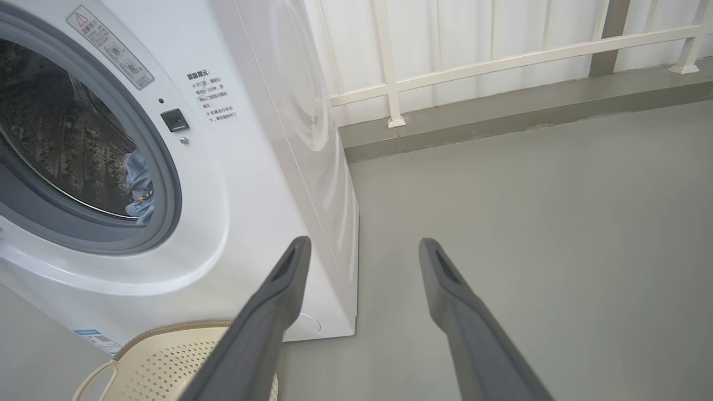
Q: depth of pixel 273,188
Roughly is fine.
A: About 30 cm from the camera.
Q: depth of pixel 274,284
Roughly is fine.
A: About 7 cm from the camera.
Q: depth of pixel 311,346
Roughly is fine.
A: About 50 cm from the camera.
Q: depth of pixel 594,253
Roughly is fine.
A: About 51 cm from the camera.
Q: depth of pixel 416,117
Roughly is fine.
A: About 110 cm from the camera.
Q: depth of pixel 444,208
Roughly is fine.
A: About 74 cm from the camera.
